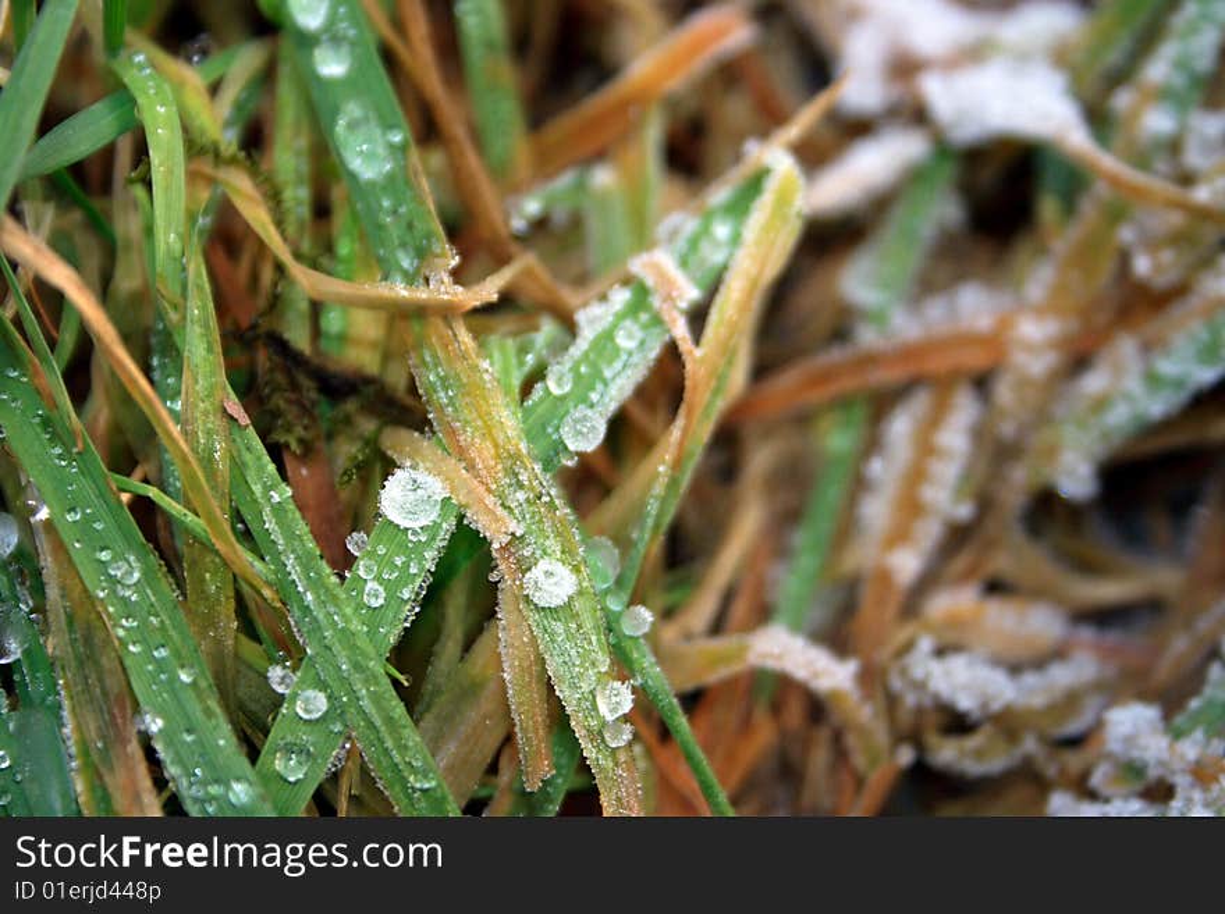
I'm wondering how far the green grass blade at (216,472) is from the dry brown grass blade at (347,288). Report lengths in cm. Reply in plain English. The distance separating the dry brown grass blade at (347,288) and the green grass blade at (216,472) is roughly 1.6 centimeters.
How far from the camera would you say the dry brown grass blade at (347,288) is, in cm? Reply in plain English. From the viewpoint of this photo, the dry brown grass blade at (347,288) is 11.1 centimeters away.
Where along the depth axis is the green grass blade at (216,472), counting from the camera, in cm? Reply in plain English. The depth at the green grass blade at (216,472) is 10.8 centimeters.
